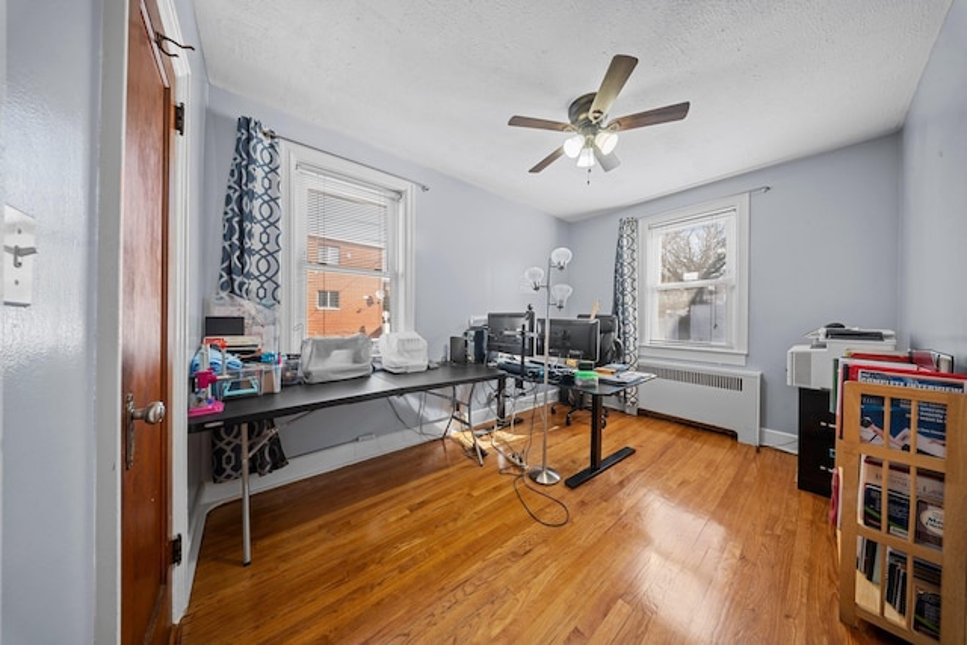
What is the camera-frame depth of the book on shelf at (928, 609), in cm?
117.7
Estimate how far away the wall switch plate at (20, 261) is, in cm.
36.7
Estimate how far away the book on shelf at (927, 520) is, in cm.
119.6
